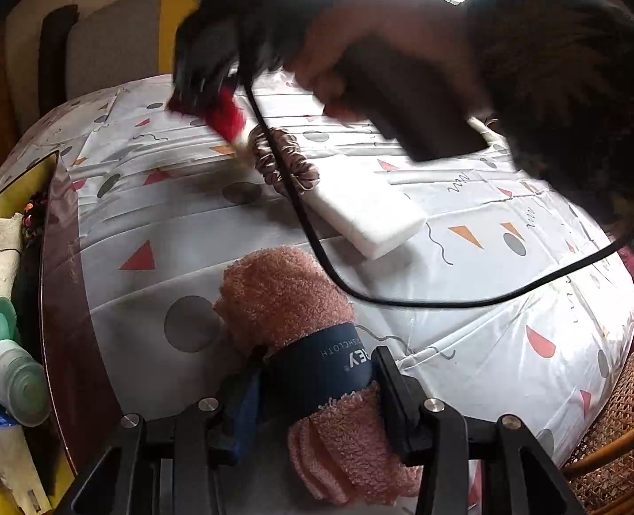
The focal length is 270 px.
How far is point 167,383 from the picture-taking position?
0.344 feet

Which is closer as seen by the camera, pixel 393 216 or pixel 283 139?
pixel 393 216

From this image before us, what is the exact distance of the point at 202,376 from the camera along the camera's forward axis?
111mm

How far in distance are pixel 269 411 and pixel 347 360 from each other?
0.047 metres

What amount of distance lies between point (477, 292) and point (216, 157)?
25.2 cm

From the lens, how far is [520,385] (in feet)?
0.416

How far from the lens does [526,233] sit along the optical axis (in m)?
0.248

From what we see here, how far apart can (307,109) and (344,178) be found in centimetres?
21.6

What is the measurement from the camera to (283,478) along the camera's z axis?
0.086 m

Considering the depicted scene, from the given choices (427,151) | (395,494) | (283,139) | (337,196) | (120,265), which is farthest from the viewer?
(283,139)

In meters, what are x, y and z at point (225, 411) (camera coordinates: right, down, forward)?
(-0.027, 0.045, 0.067)

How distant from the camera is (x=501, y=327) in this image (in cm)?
15.5

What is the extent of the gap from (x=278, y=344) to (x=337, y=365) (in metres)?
0.025

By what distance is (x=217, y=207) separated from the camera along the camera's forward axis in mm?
189

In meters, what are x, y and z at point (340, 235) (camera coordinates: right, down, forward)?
(0.016, -0.015, 0.187)

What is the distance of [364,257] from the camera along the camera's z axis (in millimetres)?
178

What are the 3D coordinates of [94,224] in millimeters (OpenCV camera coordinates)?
(-178, -31, 163)

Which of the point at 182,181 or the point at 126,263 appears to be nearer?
the point at 126,263

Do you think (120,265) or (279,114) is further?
(279,114)

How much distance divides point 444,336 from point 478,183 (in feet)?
0.803

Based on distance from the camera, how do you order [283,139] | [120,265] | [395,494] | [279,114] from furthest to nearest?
[279,114], [283,139], [120,265], [395,494]

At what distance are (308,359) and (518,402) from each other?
0.144 meters

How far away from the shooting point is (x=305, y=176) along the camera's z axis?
18.9cm
